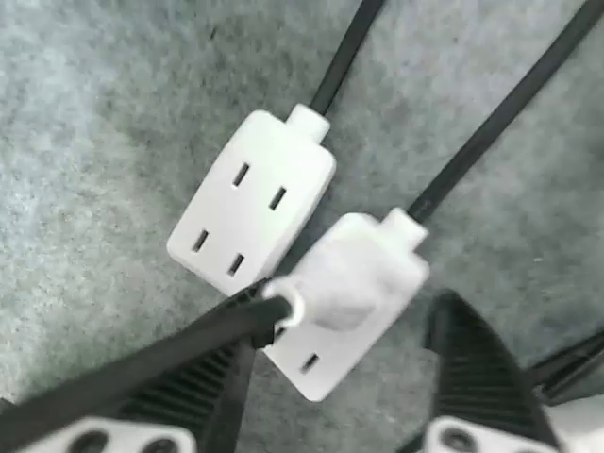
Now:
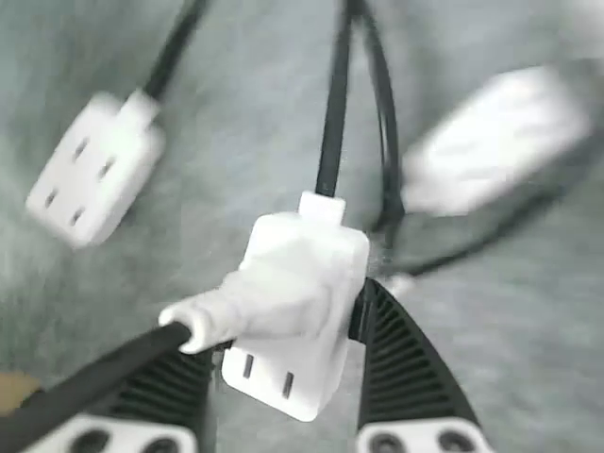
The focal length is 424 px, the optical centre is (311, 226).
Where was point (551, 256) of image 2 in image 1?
out of view
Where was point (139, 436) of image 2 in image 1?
on the gripper
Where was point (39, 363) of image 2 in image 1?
hidden
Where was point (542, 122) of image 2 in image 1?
out of view
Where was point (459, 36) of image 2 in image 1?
out of view
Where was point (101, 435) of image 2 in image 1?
on the gripper
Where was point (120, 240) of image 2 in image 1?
hidden
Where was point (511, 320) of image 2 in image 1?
out of view
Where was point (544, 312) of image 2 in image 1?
out of view
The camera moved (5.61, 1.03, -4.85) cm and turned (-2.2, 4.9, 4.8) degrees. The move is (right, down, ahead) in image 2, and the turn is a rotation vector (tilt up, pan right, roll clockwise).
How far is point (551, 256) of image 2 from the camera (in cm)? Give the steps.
In image 1: out of view, so can't triangulate
Depth by eye ~ 17.3 cm
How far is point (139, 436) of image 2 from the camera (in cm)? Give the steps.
In image 1: it moves with the camera, so can't triangulate
Depth by eye ~ 7.1 cm
